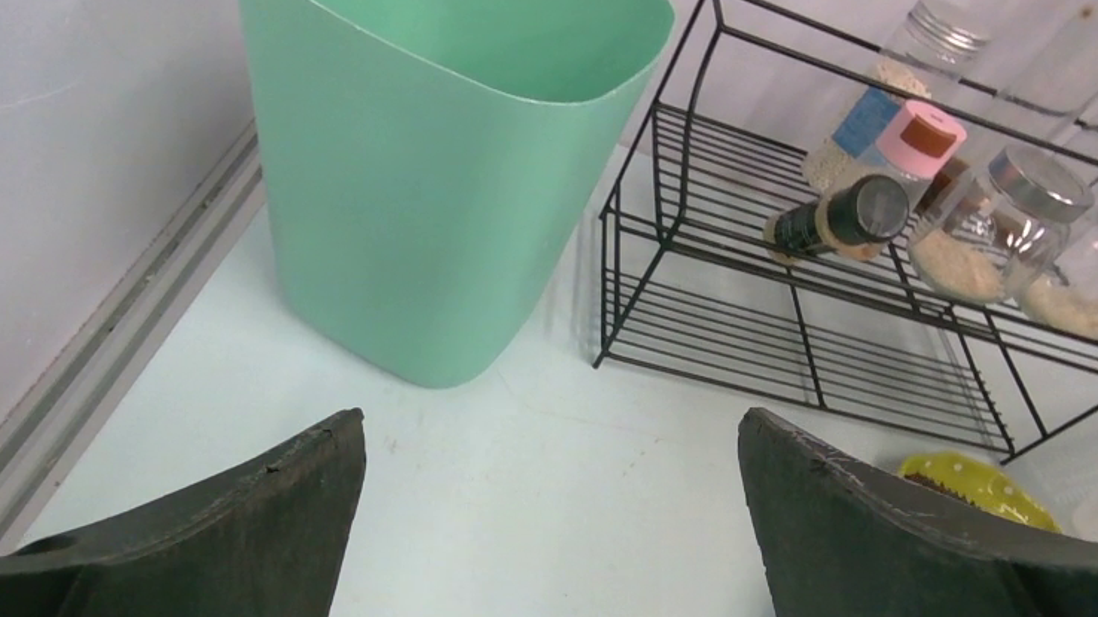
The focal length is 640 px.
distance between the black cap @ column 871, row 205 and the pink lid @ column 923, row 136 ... 0.10 m
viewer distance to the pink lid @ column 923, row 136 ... 0.42 m
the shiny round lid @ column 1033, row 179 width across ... 0.07 m
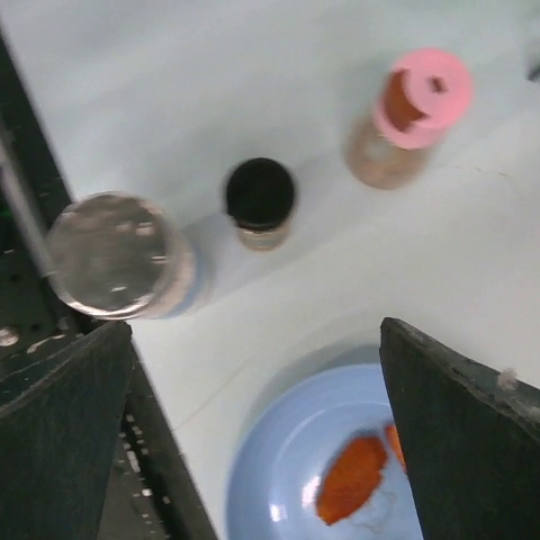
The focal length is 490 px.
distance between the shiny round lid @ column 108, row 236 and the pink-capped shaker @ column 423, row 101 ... 0.18 m
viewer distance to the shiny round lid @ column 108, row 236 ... 0.22 m
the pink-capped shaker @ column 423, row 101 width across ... 0.04 m
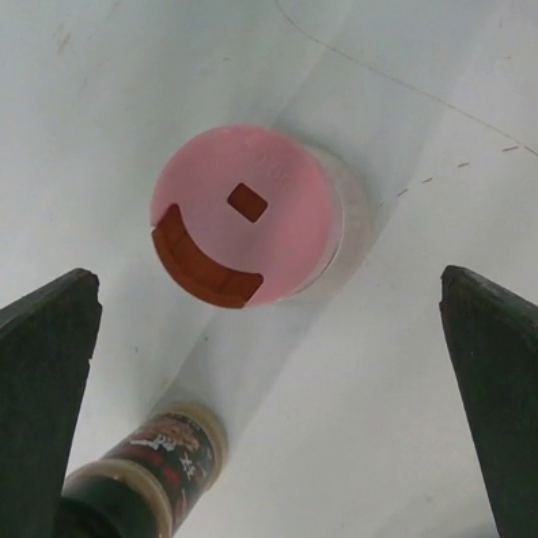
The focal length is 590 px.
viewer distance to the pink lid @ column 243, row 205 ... 0.14 m
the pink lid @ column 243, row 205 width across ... 0.05 m
